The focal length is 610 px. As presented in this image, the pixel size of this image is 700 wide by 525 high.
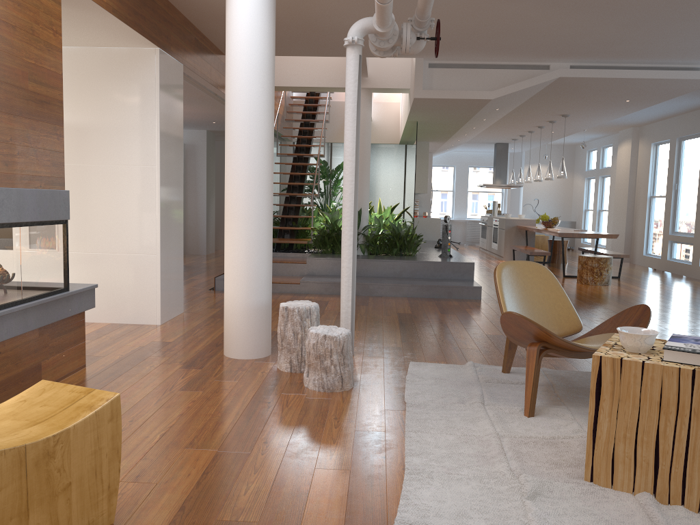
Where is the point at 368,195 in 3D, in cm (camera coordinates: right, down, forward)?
(25, -91, 821)

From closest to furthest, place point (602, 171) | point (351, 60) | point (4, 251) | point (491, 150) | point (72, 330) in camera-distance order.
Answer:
point (4, 251), point (72, 330), point (351, 60), point (602, 171), point (491, 150)

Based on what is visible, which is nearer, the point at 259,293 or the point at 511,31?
the point at 259,293

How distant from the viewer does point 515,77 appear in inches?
272

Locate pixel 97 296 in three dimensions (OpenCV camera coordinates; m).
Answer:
(-2.13, 0.29, 5.12)

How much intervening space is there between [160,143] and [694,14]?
4.55 m

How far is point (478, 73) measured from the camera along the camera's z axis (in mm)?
6925

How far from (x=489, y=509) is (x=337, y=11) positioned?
438 cm

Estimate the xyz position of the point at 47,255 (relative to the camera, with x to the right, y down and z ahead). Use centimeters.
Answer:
(-166, -4, 333)

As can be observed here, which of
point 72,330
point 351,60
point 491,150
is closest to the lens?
point 72,330

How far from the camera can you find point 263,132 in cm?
398

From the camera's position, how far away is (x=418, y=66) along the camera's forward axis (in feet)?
22.4

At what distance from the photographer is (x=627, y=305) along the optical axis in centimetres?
684

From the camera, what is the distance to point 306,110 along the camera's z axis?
1120cm

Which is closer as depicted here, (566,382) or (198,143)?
(566,382)

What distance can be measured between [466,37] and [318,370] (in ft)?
13.0

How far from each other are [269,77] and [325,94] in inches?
339

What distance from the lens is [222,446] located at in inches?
104

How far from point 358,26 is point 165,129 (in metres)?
1.98

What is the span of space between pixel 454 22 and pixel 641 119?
23.1 ft

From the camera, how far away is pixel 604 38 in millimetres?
5843

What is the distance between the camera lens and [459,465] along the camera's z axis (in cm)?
250
